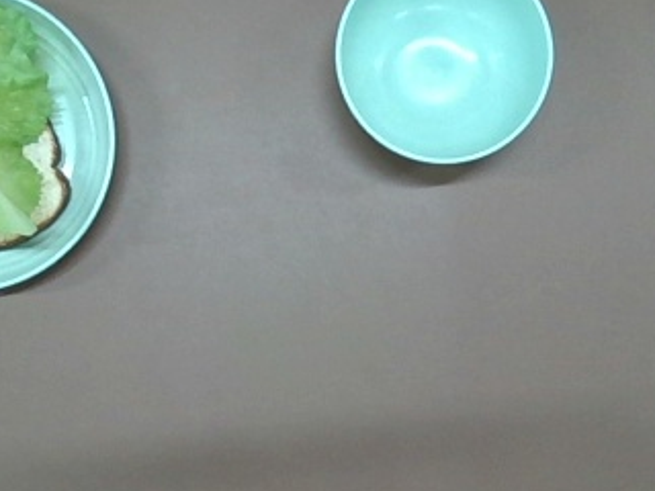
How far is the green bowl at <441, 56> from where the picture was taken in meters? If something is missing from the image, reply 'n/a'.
0.543 m
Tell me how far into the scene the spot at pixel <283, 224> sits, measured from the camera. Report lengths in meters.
0.545 m
